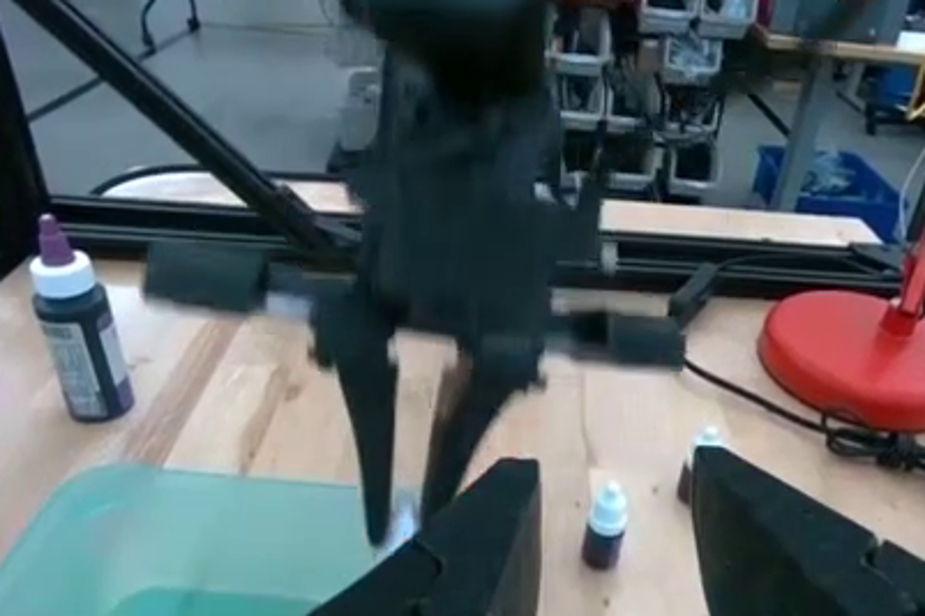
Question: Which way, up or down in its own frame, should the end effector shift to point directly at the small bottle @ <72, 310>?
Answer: down

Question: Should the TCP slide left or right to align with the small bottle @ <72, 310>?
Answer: left

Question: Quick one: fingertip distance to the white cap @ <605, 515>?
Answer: around 0.258 m

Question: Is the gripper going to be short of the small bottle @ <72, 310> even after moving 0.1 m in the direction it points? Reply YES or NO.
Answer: YES

